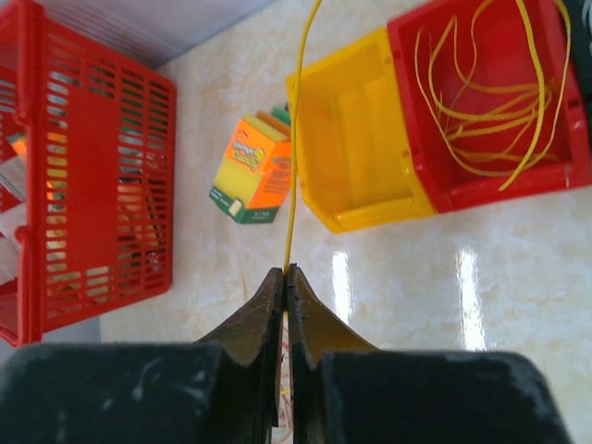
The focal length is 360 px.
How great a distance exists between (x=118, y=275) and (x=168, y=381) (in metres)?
0.598

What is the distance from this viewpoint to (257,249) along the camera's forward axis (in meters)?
0.534

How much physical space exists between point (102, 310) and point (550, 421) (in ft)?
2.003

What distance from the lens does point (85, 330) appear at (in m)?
0.852

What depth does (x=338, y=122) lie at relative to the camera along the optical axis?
445 mm

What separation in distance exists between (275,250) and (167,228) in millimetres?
238

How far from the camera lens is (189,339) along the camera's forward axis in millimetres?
634

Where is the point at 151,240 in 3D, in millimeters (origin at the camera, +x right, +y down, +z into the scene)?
(-245, 27, 613)

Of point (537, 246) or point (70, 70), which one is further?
point (70, 70)

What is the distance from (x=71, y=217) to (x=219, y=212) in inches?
8.12

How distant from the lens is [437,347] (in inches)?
15.03

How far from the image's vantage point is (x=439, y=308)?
379mm

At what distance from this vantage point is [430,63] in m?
0.325

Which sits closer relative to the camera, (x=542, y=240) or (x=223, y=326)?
(x=223, y=326)

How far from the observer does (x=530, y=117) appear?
1.022ft

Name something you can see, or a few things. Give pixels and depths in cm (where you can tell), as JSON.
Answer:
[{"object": "yellow wire", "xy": [294, 176]}, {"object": "red bin", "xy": [462, 195], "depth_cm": 32.4}]

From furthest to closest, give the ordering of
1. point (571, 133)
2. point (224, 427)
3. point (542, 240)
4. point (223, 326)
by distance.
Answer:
point (542, 240)
point (571, 133)
point (223, 326)
point (224, 427)

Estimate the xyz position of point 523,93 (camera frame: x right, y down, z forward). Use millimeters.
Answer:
(208, -120, 328)
